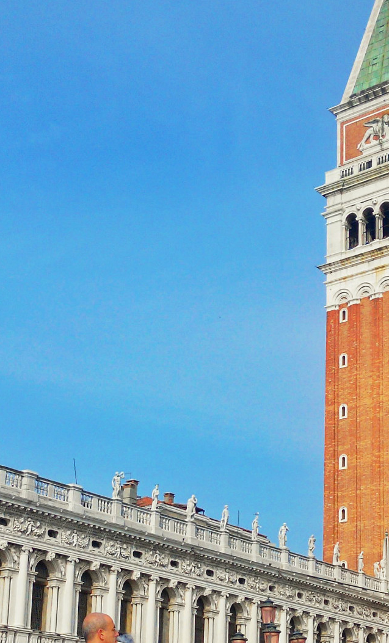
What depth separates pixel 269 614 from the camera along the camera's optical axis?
25.9m

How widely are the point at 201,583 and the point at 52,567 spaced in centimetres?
760

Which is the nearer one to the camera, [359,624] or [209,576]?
[209,576]

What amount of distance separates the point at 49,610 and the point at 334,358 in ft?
98.3

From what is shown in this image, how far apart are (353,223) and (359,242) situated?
175cm

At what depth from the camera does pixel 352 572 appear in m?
51.2

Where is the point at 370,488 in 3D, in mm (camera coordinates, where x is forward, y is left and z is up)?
(57984, -9359, -8848)

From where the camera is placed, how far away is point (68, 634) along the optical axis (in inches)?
1406

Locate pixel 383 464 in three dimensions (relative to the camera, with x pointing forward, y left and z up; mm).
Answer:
(57736, -9978, -7570)

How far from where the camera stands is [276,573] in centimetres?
4514

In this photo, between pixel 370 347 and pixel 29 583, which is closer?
pixel 29 583

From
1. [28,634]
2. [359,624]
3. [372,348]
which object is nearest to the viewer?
[28,634]

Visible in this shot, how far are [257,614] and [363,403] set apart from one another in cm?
1870

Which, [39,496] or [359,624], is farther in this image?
[359,624]

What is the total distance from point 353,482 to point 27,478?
27601 millimetres

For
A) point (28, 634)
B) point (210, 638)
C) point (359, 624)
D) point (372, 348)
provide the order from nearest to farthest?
1. point (28, 634)
2. point (210, 638)
3. point (359, 624)
4. point (372, 348)

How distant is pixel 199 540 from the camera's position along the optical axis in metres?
42.1

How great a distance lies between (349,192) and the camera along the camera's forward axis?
64.3 m

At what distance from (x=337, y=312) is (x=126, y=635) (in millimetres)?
54645

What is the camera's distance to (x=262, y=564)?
4439 centimetres

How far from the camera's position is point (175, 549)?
40619mm

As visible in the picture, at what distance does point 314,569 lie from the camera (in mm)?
48300

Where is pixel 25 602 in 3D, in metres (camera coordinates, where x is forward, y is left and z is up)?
(34.65, 5.43, -8.97)
